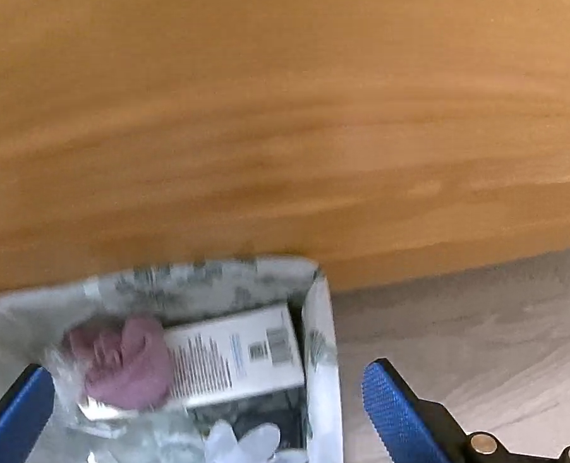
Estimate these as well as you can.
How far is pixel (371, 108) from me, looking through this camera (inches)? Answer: The camera is 5.5in from pixel (371, 108).
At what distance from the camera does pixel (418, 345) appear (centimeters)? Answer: Looks like 38.8cm.
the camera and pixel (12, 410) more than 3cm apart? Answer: Yep.
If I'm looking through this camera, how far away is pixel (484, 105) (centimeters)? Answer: Around 14.3cm.
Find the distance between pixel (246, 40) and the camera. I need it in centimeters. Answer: I'd estimate 10.3cm.
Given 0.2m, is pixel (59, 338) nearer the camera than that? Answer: Nope.
